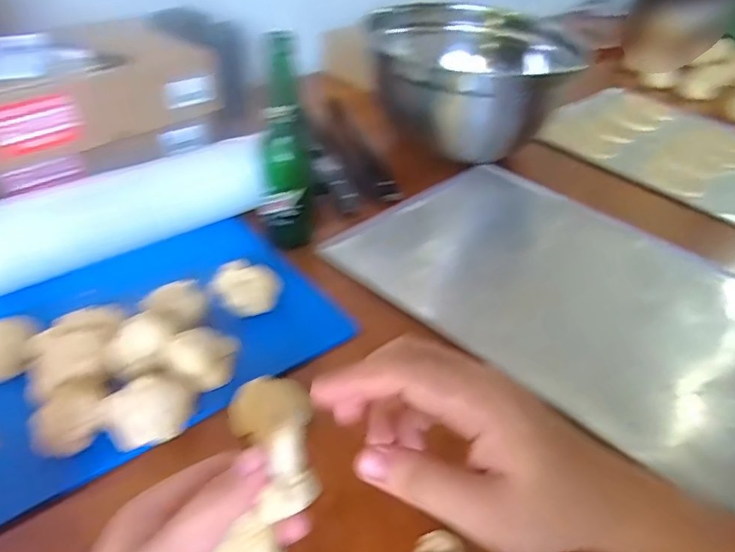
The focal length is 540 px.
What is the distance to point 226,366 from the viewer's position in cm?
44.1

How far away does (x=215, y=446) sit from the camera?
44.3 cm

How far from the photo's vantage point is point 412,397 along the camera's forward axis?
9.49 inches

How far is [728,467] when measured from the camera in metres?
0.41

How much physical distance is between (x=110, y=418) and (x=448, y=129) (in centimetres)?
55.6

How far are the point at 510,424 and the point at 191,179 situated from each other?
1.656ft

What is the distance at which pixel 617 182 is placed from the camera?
2.740ft

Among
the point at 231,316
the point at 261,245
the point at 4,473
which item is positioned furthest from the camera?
the point at 261,245

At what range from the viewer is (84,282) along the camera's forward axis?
0.59 m

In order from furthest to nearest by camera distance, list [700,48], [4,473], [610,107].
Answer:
[700,48], [610,107], [4,473]

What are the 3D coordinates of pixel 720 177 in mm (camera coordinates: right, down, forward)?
(587, -164, 895)

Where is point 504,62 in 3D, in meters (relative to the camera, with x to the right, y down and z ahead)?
(0.205, -0.319, 0.816)

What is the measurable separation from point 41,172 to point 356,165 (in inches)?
14.67

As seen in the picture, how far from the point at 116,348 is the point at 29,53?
1.312ft

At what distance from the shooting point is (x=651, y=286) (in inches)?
25.41

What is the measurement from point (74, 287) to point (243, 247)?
0.592 ft

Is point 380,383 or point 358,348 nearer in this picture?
point 380,383

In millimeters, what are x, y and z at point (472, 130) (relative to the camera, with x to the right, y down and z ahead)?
(146, -203, 759)

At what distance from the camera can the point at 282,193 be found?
0.57m

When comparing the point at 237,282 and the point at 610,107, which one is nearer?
the point at 237,282

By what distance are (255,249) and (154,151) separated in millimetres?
219

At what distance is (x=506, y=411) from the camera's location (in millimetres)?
236

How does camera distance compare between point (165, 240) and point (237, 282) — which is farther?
point (165, 240)
